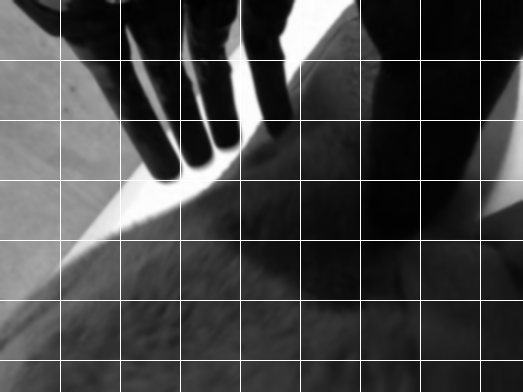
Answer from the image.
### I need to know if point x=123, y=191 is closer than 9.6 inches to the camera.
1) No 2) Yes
1)

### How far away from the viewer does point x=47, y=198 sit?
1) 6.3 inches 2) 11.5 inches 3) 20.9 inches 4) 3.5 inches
3)

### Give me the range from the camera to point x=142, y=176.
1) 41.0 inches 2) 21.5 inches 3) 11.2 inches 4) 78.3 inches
2)

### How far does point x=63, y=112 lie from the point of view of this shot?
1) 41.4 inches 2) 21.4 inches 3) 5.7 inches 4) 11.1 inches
2)

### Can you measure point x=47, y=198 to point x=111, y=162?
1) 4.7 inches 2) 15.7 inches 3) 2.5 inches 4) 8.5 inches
1)

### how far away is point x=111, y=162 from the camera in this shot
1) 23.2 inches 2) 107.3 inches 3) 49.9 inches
1)

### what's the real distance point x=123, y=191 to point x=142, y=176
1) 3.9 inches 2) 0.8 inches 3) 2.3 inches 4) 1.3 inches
3)

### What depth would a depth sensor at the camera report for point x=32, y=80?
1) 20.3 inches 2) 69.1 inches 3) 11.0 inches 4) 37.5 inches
1)

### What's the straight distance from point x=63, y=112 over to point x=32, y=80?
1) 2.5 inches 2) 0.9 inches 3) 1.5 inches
1)

